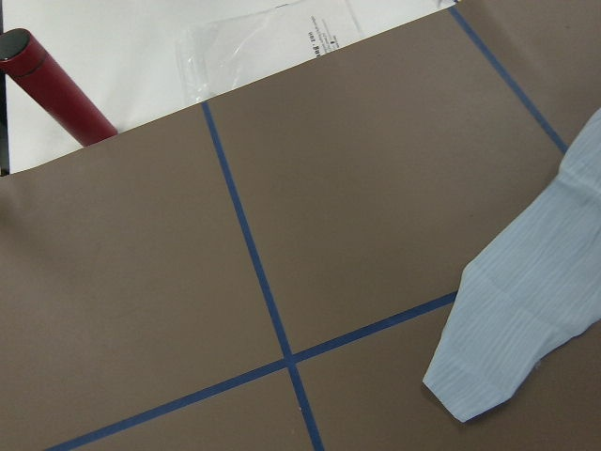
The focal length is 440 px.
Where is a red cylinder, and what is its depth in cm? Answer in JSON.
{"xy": [55, 88], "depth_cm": 58.2}
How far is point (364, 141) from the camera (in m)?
0.577
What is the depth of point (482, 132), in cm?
55.3
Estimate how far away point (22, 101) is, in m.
0.754
